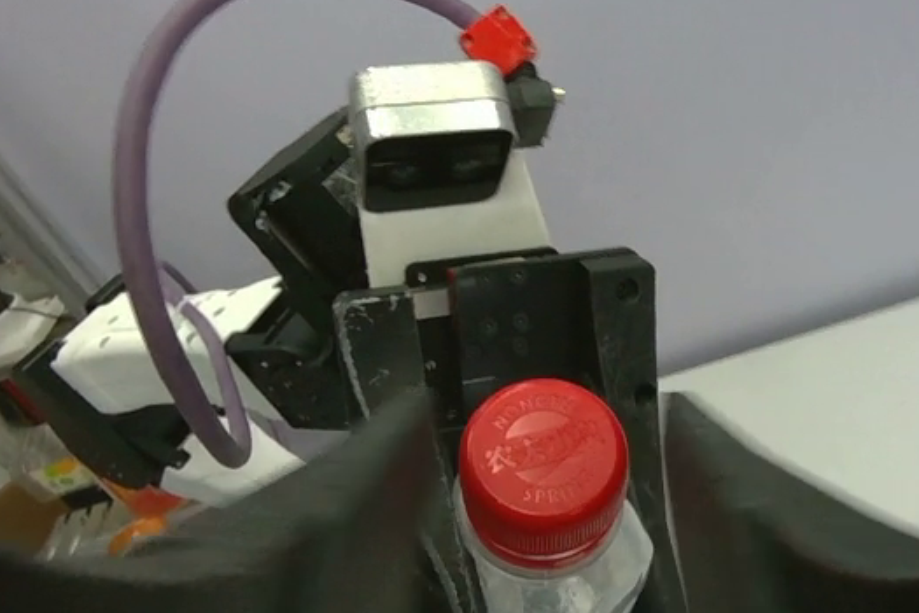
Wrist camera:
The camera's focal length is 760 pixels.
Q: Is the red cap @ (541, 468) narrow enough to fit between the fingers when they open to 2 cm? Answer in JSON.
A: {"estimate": false}
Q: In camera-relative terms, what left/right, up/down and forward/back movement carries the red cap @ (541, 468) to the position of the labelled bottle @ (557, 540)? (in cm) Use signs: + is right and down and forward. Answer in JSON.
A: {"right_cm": 0.3, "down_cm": 1.2, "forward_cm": -0.3}
